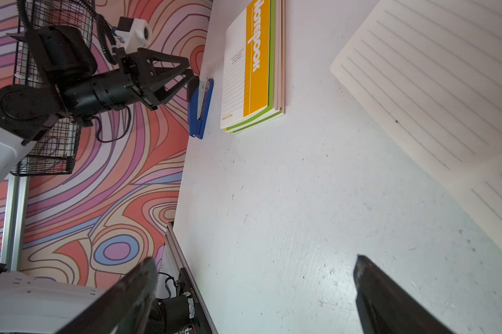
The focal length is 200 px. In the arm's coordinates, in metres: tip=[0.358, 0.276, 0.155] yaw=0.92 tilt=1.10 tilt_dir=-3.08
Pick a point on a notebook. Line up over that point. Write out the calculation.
Notebook: at (446, 62)
Spot straight below the gripper: (387, 244)
Gap right in the picture ~ 0.066 m
Gap up in the picture ~ 0.132 m
Picture right, in the arm's axes = (cos(yaw), sin(yaw)) = (cos(0.92), sin(0.92)) = (0.606, 0.796)
Picture up, in the arm's axes = (-sin(yaw), cos(yaw)) = (-0.796, 0.606)
Move = gap right * picture right + gap up * picture up = 0.066 * (0.606, 0.796) + 0.132 * (-0.796, 0.606) = (-0.065, 0.133) m
Goal = tip + move = (0.358, 0.276) + (-0.065, 0.133) = (0.293, 0.409) m
Distance to move = sqrt((-0.065)**2 + 0.133**2) = 0.148 m
Lined up already (within 0.02 m)? 0.148 >= 0.02, so no
